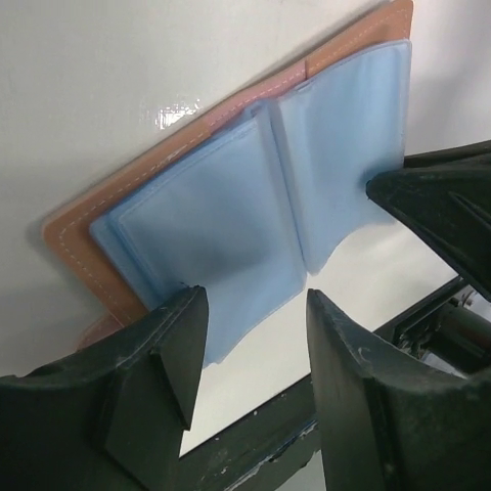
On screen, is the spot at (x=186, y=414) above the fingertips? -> no
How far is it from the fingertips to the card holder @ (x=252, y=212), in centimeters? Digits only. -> 3.0
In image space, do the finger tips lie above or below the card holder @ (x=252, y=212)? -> below
